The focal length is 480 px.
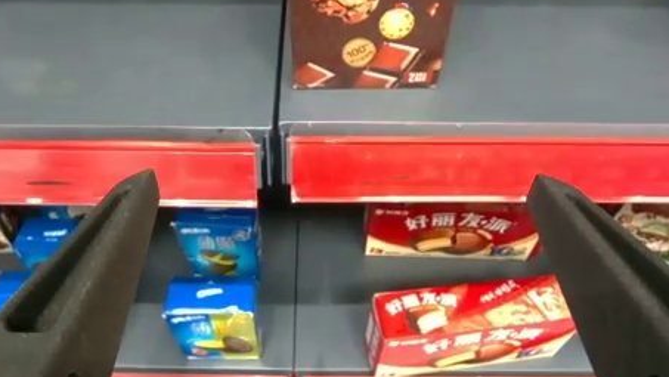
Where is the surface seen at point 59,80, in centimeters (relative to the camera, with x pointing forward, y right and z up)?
(31.1, -18.0, 7.1)

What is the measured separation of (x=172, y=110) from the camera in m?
0.299

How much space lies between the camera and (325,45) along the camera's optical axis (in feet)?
0.963

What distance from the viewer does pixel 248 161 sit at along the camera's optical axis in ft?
0.959

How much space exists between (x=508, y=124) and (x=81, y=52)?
29.1 cm

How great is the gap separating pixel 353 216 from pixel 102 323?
2.147ft

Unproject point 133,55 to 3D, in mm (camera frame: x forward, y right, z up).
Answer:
(333, -140, 93)

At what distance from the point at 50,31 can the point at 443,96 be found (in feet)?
0.935

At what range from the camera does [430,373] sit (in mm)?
595

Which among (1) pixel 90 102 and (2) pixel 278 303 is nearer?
(1) pixel 90 102

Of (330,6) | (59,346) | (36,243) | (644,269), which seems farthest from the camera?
(36,243)

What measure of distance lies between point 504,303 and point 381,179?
0.331m

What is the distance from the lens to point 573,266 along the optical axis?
108mm

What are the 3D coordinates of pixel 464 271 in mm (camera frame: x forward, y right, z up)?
(690, 183, -117)

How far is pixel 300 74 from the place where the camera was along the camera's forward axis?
0.309 metres

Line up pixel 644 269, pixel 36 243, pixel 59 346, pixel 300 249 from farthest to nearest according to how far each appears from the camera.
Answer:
pixel 300 249 > pixel 36 243 > pixel 644 269 > pixel 59 346

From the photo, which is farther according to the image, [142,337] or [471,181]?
[142,337]

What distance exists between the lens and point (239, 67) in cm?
33.0

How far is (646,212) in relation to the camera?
611mm

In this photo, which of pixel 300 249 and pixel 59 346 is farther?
pixel 300 249

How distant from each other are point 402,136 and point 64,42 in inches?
9.80

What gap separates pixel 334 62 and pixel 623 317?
244 mm

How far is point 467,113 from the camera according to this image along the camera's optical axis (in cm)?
31.2
